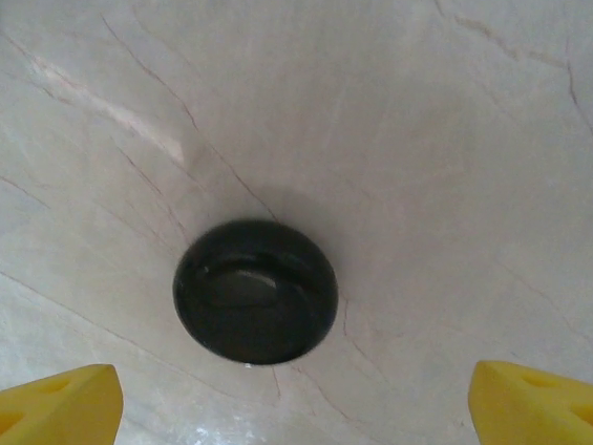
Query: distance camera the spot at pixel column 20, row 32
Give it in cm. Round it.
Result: 10 centimeters.
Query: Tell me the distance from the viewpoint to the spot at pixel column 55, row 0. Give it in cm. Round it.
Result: 10 centimeters.
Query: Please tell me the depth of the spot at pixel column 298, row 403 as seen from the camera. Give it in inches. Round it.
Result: 6 inches.
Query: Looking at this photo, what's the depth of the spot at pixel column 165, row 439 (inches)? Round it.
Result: 7 inches.
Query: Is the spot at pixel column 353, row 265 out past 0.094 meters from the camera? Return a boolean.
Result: True
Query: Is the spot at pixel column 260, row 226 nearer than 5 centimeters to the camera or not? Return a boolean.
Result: False
